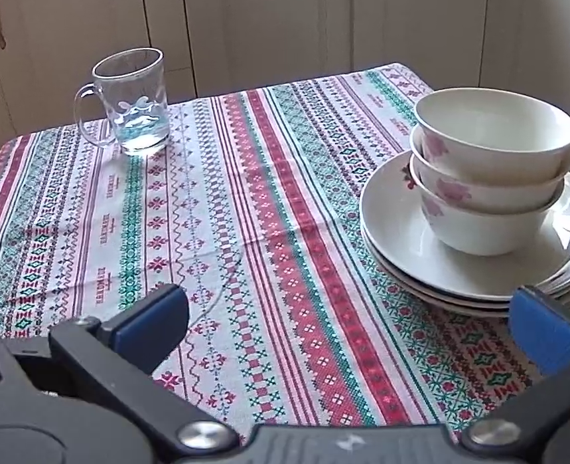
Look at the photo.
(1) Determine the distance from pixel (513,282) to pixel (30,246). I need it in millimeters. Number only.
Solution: 407
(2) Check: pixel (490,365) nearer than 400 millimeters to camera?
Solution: Yes
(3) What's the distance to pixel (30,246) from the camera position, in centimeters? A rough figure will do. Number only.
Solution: 42
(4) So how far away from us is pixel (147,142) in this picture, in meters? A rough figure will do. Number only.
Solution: 0.52
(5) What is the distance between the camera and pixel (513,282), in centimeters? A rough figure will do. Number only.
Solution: 31
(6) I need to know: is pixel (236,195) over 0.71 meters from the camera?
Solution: No
